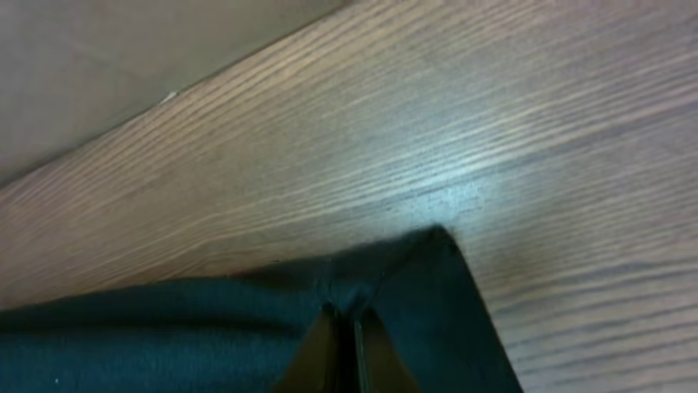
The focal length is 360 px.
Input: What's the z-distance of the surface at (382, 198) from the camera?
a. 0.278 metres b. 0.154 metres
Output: a
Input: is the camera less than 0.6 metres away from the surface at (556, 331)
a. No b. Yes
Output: b
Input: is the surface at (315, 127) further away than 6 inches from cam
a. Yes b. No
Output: a
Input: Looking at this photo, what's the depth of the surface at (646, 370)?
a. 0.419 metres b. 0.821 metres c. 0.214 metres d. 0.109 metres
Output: c
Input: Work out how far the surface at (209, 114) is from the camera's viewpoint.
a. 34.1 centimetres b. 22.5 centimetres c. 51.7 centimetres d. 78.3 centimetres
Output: a
